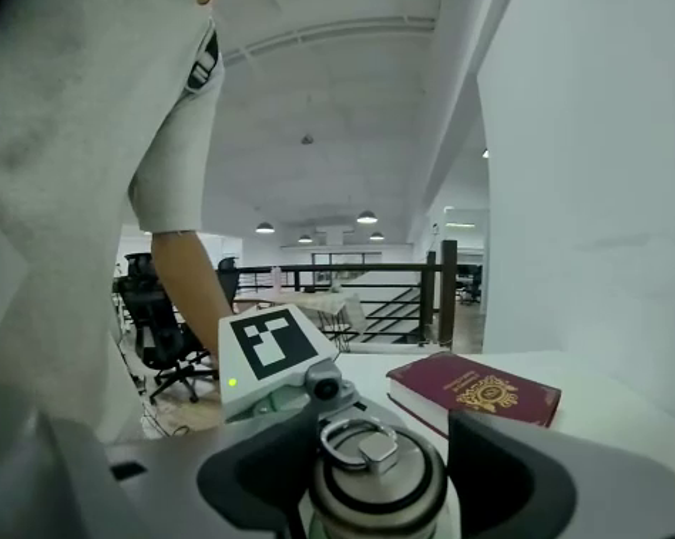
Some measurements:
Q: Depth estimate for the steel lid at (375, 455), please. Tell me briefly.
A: That's 0.2ft.
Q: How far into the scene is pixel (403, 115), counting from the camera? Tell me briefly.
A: It's about 9.4ft away.
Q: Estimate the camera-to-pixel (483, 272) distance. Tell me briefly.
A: Roughly 13.3ft.
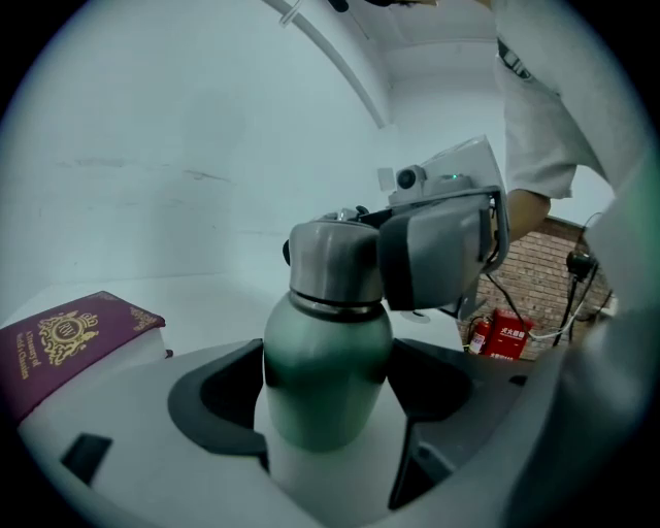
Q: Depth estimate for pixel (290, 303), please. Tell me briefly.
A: That's 0.3ft.
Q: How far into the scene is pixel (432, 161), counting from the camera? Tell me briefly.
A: It's about 0.3ft away.
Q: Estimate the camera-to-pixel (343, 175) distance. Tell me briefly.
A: Roughly 2.9ft.
